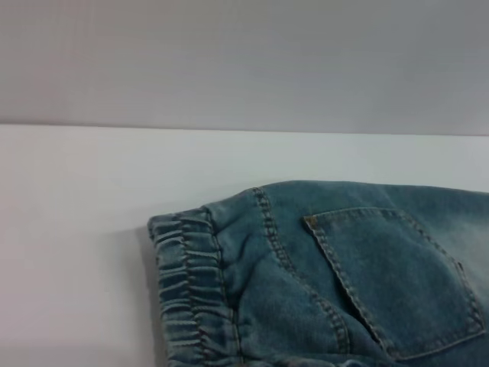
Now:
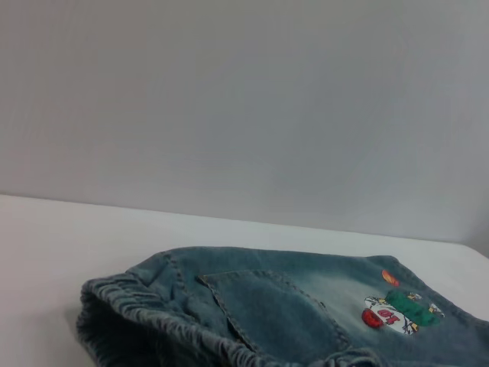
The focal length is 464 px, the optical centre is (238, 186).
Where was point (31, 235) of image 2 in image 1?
[93, 177]
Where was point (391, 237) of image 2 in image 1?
out of view
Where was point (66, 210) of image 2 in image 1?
[136, 130]
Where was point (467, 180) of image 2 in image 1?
out of view
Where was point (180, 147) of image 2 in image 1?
[283, 44]
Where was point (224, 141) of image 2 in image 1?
[345, 34]
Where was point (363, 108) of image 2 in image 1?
out of view
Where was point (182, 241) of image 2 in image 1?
[278, 168]
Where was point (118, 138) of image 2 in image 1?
[198, 38]
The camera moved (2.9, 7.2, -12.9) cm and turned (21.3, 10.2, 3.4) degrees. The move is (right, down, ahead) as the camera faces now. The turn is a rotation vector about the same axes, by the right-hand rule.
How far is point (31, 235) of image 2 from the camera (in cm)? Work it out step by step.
Same point in image 1: (93, 177)
Lens distortion: small
With the camera's turn undone = (93, 177) rotated by (-21.3, -10.2, -3.4) degrees = (-14, 377)
Shift in y = 377 - 235 = 142 px
Pixels from centre = 377 - 186 = 191 px
Depth = (focal length · move down - pixels from centre · move ahead) / shift = (464 · 7.2 - 191 · (-12.9)) / 142 = (3340.8 - (-2463.9)) / 142 = 5804.7 / 142 = 40.9 cm
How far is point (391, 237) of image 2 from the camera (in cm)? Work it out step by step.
Same point in image 1: out of view, so can't triangulate
Estimated depth ≈ 77.0 cm
